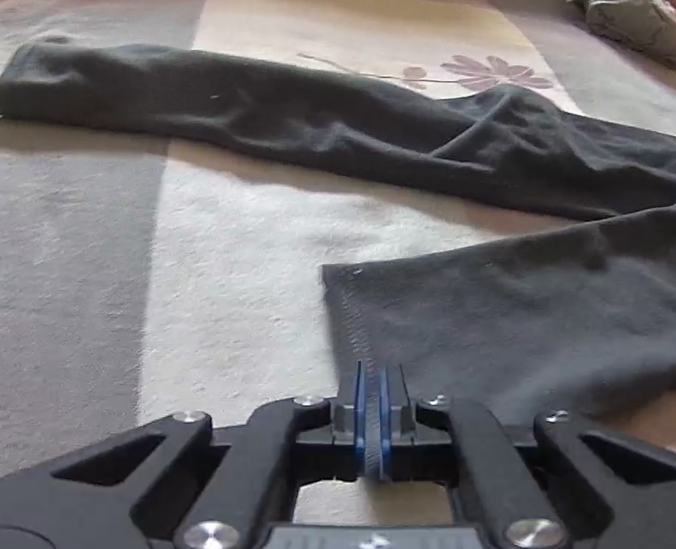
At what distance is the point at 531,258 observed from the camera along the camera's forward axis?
0.29m

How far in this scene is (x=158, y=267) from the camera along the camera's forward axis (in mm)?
246

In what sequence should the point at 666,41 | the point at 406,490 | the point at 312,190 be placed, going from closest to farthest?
the point at 406,490 → the point at 312,190 → the point at 666,41

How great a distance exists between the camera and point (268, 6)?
0.49 metres

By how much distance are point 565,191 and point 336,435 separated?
28.3cm

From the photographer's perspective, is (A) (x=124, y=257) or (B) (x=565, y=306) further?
(B) (x=565, y=306)

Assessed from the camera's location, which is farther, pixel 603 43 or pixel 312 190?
pixel 603 43

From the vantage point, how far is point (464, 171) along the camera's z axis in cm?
31.5

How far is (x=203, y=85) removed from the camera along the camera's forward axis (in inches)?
12.29

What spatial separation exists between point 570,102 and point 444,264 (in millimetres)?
300

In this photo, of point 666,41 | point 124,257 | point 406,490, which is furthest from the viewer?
point 666,41

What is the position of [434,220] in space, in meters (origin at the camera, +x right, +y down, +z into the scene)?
(0.054, -0.030, 0.302)

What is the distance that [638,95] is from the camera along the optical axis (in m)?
0.51

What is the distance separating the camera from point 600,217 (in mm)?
331

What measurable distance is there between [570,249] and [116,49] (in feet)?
1.01

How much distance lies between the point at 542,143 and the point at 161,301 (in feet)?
0.83

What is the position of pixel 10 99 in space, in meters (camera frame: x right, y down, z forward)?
(-0.210, -0.107, 0.292)

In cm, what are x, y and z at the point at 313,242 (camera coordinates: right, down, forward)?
(-1.2, -1.6, 27.5)

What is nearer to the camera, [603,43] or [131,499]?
[131,499]

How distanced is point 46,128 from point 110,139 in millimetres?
47

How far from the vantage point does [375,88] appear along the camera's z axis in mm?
338

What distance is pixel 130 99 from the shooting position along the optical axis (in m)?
0.30

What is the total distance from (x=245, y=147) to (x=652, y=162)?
311 millimetres
